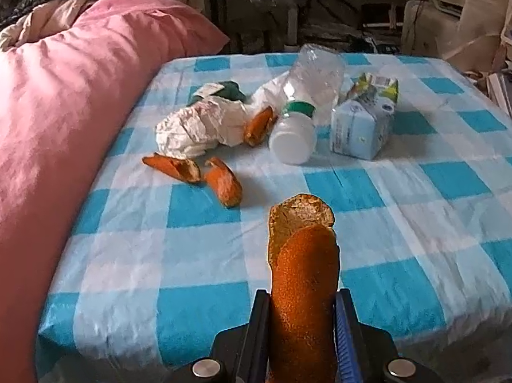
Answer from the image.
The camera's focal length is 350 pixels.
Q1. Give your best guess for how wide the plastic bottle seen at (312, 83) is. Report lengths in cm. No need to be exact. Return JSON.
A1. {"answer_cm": 4}

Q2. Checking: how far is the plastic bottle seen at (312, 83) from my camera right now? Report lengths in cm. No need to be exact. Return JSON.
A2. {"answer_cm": 33}

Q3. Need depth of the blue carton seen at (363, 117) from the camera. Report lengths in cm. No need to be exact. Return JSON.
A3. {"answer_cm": 30}

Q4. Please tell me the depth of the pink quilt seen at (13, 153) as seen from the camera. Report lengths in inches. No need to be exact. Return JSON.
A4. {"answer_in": 9}

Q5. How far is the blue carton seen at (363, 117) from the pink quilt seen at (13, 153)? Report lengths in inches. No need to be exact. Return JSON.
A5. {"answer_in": 13}

